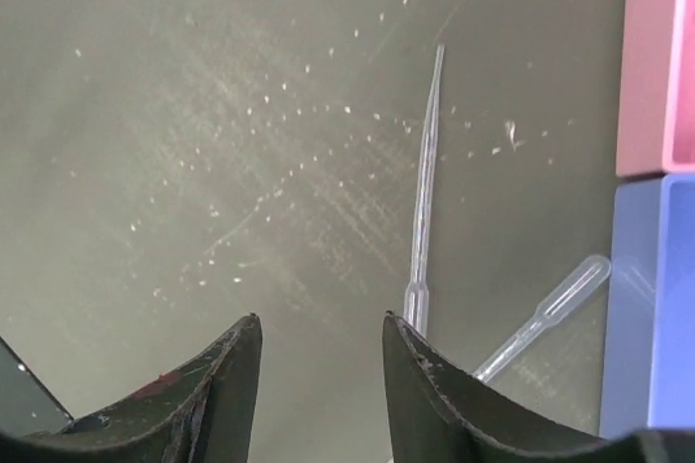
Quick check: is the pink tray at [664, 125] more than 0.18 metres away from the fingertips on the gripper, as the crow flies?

No.

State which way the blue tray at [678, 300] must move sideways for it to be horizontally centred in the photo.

left

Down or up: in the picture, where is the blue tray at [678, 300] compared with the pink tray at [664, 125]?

down

